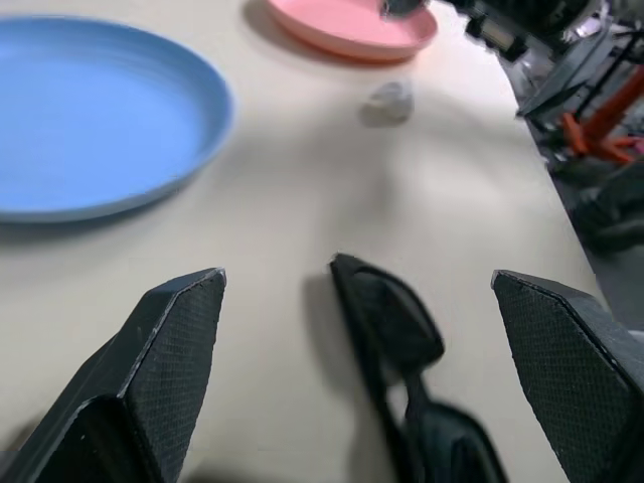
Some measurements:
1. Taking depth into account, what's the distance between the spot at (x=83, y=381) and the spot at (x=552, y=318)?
8.3 cm
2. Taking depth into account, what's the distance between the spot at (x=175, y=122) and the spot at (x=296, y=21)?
18.6 cm
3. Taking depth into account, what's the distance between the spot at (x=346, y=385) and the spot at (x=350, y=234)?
9.3 cm
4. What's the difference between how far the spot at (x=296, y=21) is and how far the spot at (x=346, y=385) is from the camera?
19.6 cm
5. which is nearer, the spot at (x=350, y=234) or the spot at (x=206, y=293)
The spot at (x=206, y=293)
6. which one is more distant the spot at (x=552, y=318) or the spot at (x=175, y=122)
The spot at (x=175, y=122)
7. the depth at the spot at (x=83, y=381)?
5.9 cm
